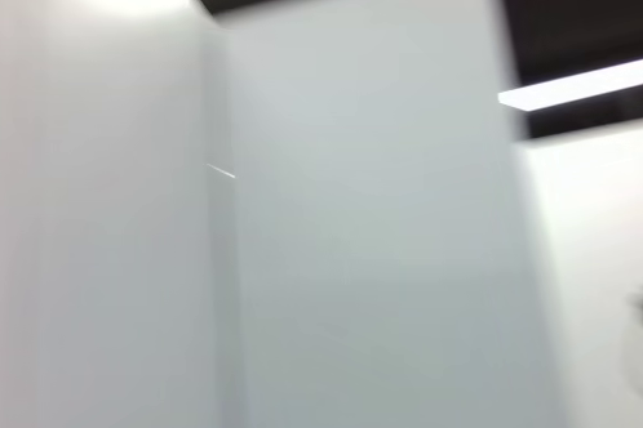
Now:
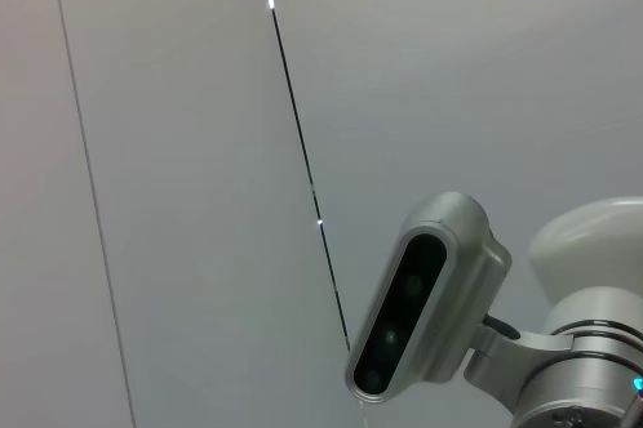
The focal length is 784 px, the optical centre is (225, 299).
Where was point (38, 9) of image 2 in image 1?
[22, 155]
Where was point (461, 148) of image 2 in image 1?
[366, 356]
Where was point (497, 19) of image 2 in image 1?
[416, 255]
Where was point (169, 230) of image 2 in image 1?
[87, 368]
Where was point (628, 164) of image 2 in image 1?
[502, 406]
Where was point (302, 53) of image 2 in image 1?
[249, 238]
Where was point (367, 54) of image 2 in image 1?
[303, 254]
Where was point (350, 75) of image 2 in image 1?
[285, 267]
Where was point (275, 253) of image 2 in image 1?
[181, 409]
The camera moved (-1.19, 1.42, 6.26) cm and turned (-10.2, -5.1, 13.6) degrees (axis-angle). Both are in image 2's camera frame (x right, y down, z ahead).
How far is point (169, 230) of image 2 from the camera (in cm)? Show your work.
Match in image 1: (87, 368)
Lens distortion: small
Corrected for the turn = (87, 368) rotated by (10.2, 5.1, -13.6) degrees = (161, 251)
Parallax in y = 251 − 230 = 21 px
Pixels from centre = 251 − 299 = -48 px
Depth = (focal length × move down − pixels from centre × move ahead) ÷ parallax = (784 × 1.42 − (-48) × 6.26) ÷ 21 = (1113.28 − (-300.48)) ÷ 21 = 1413.76 ÷ 21 = 67.3 cm
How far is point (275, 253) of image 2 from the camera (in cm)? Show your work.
Match in image 1: (181, 409)
Lens distortion: small
Corrected for the turn = (181, 409) rotated by (10.2, 5.1, -13.6) degrees = (261, 269)
Parallax in y = 269 − 253 = 16 px
Pixels from centre = 269 − 299 = -30 px
Depth = (focal length × move down − pixels from centre × move ahead) ÷ parallax = (784 × 1.42 − (-30) × 6.26) ÷ 16 = (1113.28 − (-187.8)) ÷ 16 = 1301.08 ÷ 16 = 81.3 cm
